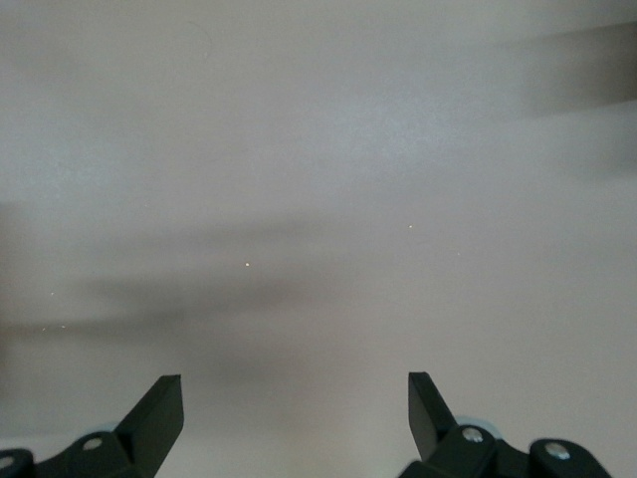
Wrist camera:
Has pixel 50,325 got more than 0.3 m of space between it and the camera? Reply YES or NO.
YES
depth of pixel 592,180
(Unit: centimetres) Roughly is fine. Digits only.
54
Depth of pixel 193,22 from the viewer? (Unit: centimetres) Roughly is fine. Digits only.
52
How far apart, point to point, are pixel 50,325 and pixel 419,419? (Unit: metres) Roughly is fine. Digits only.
0.66
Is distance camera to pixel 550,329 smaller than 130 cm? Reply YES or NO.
YES
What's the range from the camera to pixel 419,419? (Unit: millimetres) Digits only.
141
